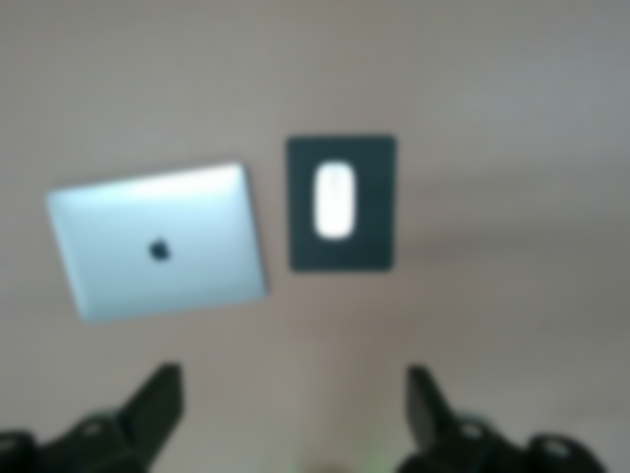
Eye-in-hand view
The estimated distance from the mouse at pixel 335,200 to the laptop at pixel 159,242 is 0.279 m.
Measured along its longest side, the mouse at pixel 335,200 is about 0.111 m.
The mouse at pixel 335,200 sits 0.567 m from the camera.
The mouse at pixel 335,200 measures 0.060 m across.
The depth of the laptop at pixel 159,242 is 0.588 m.
